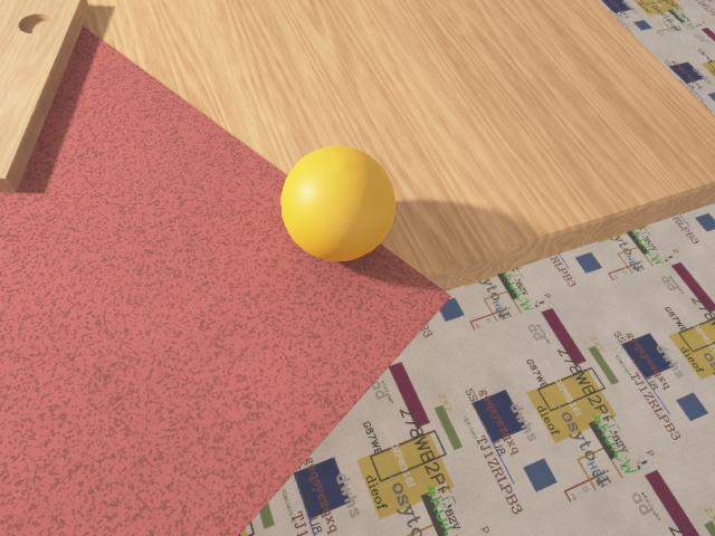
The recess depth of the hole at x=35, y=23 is 5 mm.
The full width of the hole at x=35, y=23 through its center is 21 mm.
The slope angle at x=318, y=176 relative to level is 24°.
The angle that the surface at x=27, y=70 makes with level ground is 0°.
